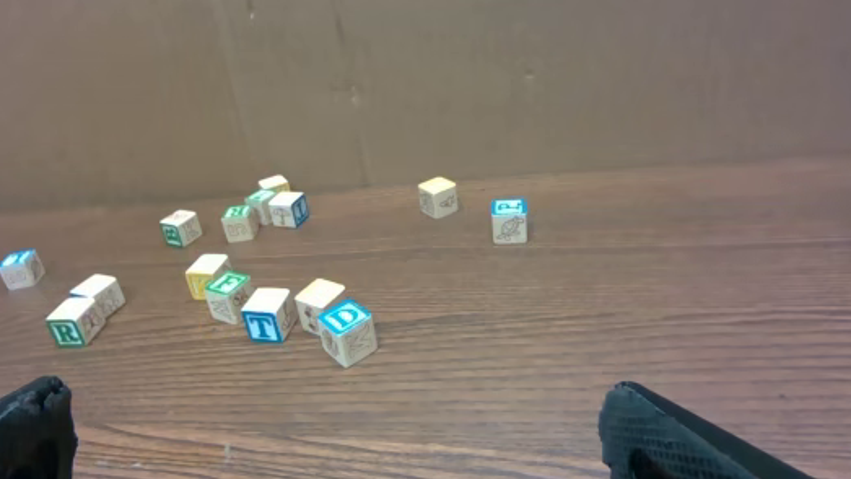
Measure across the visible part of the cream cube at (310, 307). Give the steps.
Actual size ≈ 3.9 cm
Edge pixels: (301, 324), (327, 280)
Apparent size = sqrt((327 - 301)^2 + (324 - 280)^2) = 51 px
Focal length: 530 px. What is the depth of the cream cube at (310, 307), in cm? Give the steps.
Distance from the camera = focal length * actual size / apparent size = 530 * 3.9 / 51 = 40.5 cm
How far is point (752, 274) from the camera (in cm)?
38.3
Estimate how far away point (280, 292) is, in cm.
41.8
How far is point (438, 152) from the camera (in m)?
0.621
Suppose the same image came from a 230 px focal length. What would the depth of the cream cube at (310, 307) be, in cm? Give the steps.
Distance from the camera = focal length * actual size / apparent size = 230 * 3.9 / 51 = 17.6 cm
